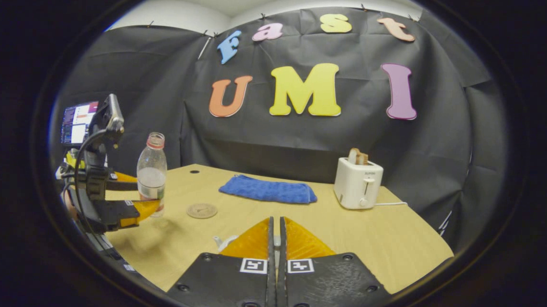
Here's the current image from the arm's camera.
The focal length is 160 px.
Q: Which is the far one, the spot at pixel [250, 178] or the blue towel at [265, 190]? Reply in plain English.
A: Farther: the spot at pixel [250, 178]
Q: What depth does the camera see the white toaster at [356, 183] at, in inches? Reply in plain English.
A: The depth is 17.1 inches.
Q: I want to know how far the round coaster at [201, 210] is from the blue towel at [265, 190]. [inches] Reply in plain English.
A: The distance is about 10.0 inches.
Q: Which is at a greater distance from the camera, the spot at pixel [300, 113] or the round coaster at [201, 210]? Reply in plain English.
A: It would be the spot at pixel [300, 113].
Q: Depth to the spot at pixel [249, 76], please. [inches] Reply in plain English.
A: About 36.9 inches from the camera.
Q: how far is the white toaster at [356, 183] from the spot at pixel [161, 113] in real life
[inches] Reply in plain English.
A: I'd say 57.5 inches.
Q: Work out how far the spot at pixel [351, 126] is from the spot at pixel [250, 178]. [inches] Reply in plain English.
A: ~21.1 inches
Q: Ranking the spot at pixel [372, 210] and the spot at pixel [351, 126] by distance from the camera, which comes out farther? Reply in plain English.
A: The spot at pixel [351, 126] lies farther out.
